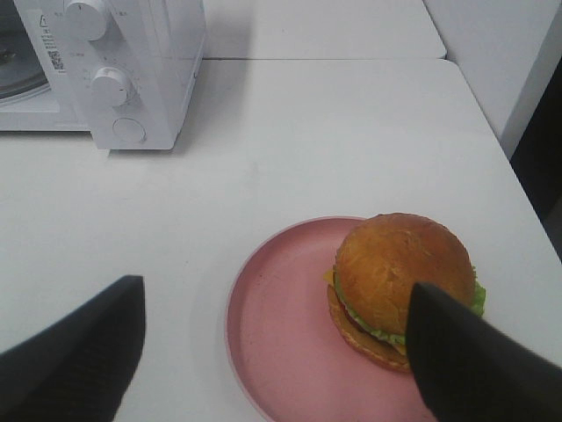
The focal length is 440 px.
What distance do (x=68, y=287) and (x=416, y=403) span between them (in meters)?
0.318

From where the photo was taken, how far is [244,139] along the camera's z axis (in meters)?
0.566

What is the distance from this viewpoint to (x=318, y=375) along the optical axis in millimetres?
344

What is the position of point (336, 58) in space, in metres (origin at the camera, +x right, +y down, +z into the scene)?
(0.088, -0.216, 0.703)

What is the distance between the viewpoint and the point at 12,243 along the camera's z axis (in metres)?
0.453

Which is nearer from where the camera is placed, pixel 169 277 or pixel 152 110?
pixel 169 277

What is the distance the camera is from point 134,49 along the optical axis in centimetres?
43.8

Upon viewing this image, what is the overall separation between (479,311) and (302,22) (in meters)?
0.618

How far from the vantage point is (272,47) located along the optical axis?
0.729 metres

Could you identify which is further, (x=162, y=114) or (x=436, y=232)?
(x=162, y=114)

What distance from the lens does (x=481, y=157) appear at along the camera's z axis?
1.754 feet

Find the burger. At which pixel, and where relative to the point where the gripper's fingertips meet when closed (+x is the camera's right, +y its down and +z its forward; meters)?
(399, 273), offset (0.080, 0.023, 0.178)

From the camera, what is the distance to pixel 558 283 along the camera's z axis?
0.411 metres

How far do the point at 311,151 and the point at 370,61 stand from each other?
0.237 m

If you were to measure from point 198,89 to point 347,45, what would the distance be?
0.262 meters

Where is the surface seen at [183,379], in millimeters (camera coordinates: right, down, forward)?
(-78, 147, 352)

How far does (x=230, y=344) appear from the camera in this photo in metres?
0.347

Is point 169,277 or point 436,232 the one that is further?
point 169,277

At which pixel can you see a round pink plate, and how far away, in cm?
[281,326], 37.3 cm
